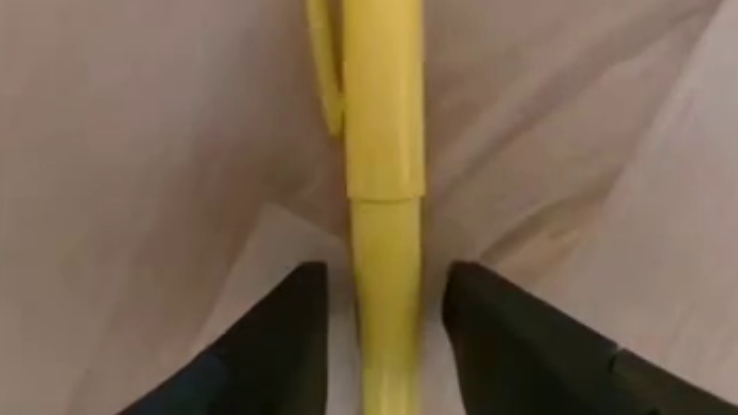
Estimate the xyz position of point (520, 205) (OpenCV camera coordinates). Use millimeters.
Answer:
(22, 0, 102)

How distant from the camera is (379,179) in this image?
0.309 feet

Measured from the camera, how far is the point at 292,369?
2.77 inches

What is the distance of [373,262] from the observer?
0.320 feet

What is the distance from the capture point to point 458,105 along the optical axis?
3.87 inches

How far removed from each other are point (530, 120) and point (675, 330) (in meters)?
0.040

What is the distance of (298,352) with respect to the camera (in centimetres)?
7.5

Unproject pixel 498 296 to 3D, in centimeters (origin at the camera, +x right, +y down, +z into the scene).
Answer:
(1.7, 1.2, 9.3)

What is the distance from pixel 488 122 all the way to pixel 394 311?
3.0cm

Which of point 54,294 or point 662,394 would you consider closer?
point 662,394

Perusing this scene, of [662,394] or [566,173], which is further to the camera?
[566,173]

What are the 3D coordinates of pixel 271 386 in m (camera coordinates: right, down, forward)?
(-0.009, 0.017, 0.066)

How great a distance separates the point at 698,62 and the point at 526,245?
0.035m

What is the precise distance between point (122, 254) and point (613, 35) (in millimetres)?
78

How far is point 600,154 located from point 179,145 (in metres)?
0.061

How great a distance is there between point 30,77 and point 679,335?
0.339ft

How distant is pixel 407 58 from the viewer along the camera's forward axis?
0.298ft

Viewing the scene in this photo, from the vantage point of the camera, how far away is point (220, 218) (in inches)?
3.96

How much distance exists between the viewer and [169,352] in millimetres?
105

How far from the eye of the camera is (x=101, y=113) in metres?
0.096
